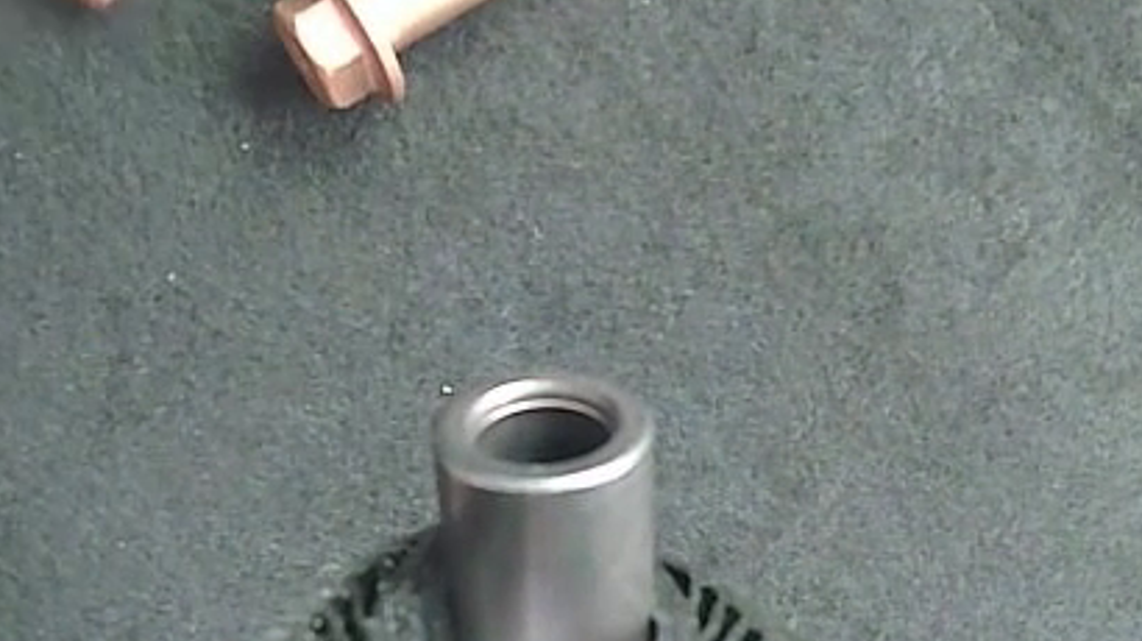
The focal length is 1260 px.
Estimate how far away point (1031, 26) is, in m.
0.21
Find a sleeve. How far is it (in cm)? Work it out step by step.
Pixel: (547, 539)
Endpoints: (441, 592), (653, 583)
Span in pixels = √((653 − 441)² + (592 − 583)²) = 212 px
True span ≈ 1.9 cm
Distance = focal length × true span / span in pixels = 1260 × 1.9 / 212 = 11.3 cm
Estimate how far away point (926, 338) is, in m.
0.21
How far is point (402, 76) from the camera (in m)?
0.18
